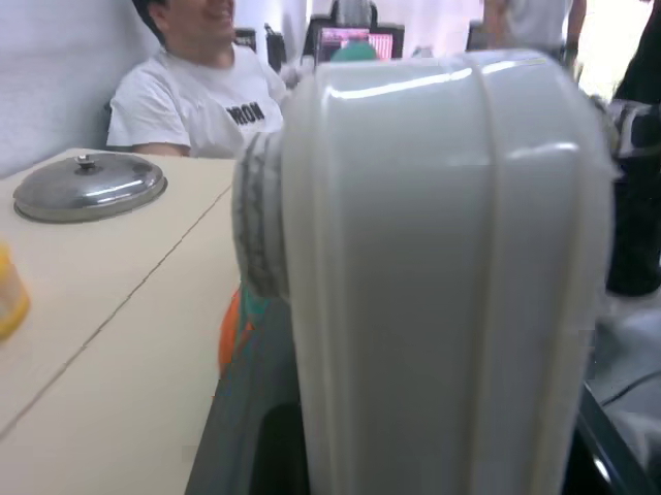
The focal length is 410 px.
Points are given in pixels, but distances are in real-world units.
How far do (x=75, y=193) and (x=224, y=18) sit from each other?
0.55 meters

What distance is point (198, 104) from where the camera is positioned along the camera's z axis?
0.90 meters

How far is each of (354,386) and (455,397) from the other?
0.055 ft

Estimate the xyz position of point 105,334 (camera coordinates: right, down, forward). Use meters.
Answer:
(-0.204, 0.078, 0.367)

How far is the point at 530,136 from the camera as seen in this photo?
54 mm

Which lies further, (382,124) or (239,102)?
(239,102)

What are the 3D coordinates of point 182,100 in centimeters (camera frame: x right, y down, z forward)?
(-32.5, -32.7, 89.0)

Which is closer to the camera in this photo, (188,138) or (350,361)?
(350,361)

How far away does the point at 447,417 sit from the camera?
0.214ft

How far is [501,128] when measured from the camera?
0.181 feet

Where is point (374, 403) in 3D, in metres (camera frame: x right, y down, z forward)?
(0.007, 0.024, 0.063)

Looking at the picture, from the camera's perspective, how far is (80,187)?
0.56m

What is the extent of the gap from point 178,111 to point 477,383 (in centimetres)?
95.8

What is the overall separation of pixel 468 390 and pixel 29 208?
2.137ft

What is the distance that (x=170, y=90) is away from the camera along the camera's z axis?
886mm

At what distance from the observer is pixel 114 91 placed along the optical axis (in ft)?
2.87

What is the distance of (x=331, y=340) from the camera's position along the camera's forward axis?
6.0cm

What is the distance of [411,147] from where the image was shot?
0.184ft

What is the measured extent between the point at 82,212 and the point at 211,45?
55.1cm
